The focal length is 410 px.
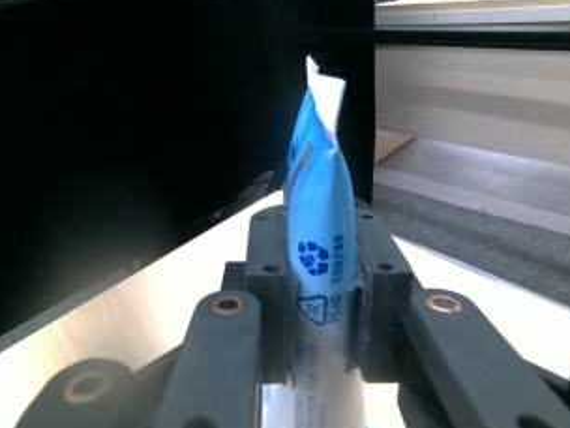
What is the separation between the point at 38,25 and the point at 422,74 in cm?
124.3

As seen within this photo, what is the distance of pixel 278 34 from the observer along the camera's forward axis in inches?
50.78

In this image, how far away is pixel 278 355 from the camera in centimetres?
8.1

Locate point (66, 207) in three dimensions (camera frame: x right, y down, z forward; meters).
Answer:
(-0.555, -0.017, 1.015)

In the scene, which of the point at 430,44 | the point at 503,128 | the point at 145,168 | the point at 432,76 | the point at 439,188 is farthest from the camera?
the point at 439,188

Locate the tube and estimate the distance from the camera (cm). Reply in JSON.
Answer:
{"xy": [319, 231], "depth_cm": 7.8}

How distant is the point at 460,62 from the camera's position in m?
1.40

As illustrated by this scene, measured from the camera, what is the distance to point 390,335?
0.08 metres

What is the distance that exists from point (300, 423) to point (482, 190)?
181.2cm

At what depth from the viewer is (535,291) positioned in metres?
1.24

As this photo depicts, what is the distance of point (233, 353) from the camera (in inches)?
2.35

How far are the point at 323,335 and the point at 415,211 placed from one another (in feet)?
5.53

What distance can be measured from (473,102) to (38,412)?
1600 millimetres

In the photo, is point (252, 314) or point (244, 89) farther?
point (244, 89)

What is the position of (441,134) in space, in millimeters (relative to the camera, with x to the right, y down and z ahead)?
(606, -309, 1592)

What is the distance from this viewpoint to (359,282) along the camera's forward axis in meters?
0.08

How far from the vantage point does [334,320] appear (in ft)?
0.27

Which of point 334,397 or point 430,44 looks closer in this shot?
point 334,397
